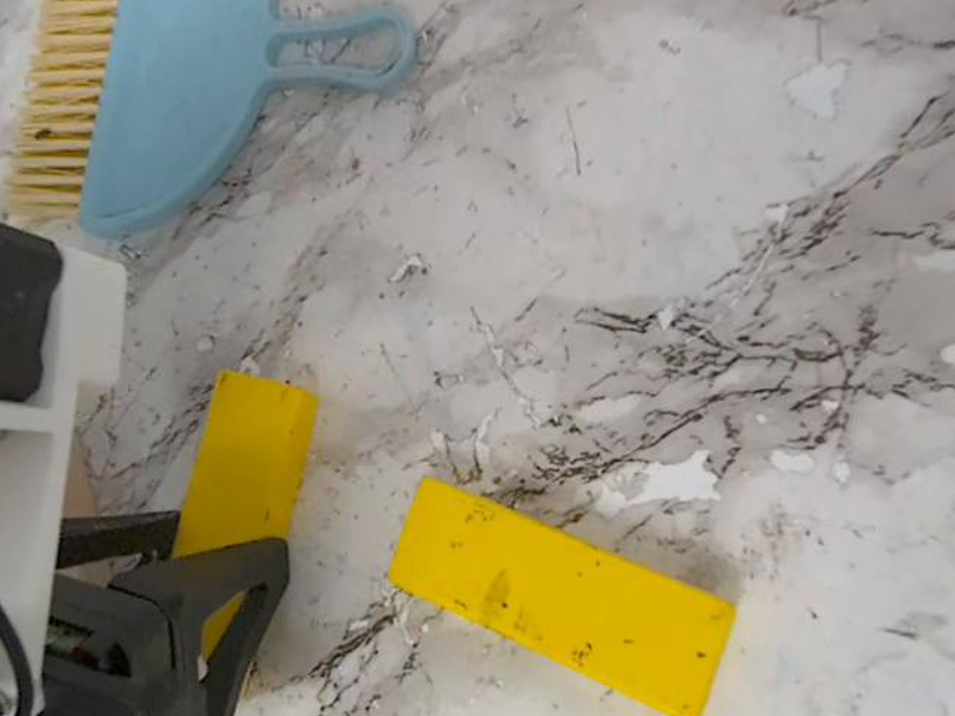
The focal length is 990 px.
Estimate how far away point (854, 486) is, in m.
0.251
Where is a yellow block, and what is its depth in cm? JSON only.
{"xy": [569, 600], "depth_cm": 25.7}
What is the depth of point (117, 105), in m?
0.353
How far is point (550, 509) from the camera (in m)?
0.278
